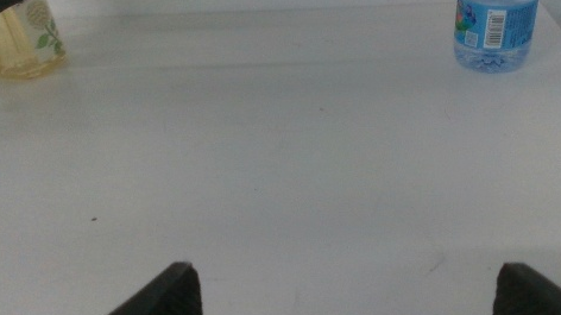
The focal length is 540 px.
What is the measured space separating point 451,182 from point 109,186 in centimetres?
23.1

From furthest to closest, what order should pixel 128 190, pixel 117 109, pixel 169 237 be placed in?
pixel 117 109, pixel 128 190, pixel 169 237

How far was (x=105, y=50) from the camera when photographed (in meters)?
0.568

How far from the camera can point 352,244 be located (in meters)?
0.310

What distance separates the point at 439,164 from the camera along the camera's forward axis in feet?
1.187

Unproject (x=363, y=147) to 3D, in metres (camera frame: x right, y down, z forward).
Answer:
(0.060, -0.007, 0.386)

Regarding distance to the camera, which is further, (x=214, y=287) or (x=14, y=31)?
(x=14, y=31)

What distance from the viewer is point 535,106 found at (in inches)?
16.07

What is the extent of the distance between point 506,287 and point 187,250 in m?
0.238

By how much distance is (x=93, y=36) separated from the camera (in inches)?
23.71

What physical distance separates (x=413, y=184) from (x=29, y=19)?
0.375 meters

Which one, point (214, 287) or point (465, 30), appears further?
point (465, 30)

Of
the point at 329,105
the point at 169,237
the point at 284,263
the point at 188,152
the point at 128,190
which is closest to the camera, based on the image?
the point at 284,263

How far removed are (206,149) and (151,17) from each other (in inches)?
11.52

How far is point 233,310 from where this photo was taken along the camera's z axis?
0.281m

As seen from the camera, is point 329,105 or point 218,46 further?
point 218,46

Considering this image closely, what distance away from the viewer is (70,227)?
1.143 feet

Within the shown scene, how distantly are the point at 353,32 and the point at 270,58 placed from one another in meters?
0.098

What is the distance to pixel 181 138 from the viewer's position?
420 millimetres

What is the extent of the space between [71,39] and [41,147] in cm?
21.1

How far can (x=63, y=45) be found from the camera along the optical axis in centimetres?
58.8

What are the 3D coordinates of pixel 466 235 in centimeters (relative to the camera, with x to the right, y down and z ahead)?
(10.7, 4.5, 30.5)

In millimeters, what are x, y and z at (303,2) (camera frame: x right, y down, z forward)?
(27, -178, 618)
